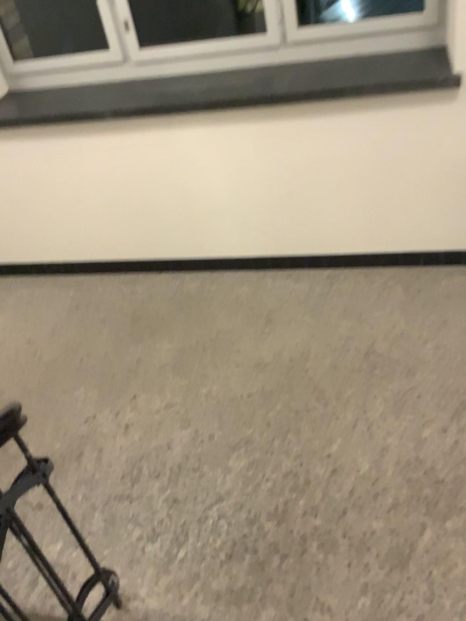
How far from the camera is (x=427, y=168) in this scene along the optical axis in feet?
9.48

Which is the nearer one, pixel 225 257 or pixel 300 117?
pixel 300 117

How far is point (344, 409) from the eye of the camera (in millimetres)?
2632

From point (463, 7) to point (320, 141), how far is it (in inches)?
31.5

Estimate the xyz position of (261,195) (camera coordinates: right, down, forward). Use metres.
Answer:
(0.14, -0.59, 3.16)

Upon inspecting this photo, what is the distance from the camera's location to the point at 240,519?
232 cm

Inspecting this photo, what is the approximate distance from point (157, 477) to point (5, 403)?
3.10ft

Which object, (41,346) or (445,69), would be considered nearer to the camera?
(445,69)

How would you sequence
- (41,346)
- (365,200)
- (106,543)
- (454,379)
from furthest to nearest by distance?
(41,346)
(365,200)
(454,379)
(106,543)

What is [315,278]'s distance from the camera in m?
3.35

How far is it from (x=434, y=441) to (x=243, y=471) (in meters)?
0.74

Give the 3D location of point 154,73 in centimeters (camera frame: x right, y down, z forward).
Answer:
(-40, -121, 314)

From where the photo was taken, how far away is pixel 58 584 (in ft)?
5.07

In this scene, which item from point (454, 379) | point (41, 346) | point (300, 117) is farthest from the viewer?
point (41, 346)

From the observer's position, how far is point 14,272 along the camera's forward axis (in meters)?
3.85

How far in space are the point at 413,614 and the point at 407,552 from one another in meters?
0.20

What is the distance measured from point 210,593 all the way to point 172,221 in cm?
190

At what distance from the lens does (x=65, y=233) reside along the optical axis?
356 cm

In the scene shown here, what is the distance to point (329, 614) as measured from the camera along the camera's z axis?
2010mm

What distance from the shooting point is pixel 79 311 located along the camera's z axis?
3.50 meters

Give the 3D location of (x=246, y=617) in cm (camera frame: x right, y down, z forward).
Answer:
(4, 97, 203)

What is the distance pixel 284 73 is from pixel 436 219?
102 cm

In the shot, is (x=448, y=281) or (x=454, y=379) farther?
(x=448, y=281)
